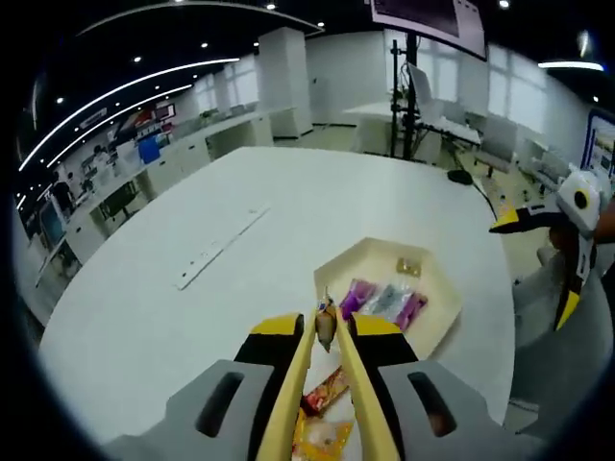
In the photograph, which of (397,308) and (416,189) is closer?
(397,308)

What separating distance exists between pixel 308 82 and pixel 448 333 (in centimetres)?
524.3

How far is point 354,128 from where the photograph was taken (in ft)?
14.21

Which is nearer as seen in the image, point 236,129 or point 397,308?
point 397,308

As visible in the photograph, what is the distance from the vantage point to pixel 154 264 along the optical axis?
14.37 inches

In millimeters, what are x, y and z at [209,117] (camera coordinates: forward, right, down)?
(3956, -2806, -2747)

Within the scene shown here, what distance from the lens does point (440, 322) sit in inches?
8.86

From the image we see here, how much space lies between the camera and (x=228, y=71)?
392.6 cm

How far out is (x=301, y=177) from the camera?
24.86 inches

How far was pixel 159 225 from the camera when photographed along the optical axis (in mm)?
498

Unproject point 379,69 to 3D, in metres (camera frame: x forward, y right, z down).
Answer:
(3.173, 1.187, -3.306)

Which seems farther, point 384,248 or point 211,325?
point 384,248

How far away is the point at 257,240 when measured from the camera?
1.348ft

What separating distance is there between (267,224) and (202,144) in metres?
2.17

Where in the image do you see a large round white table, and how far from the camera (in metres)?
(192,250), 0.399 metres

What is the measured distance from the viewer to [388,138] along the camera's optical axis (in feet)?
6.51

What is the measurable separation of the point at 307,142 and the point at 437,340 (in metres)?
3.90

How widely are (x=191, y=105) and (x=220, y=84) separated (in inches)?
49.51
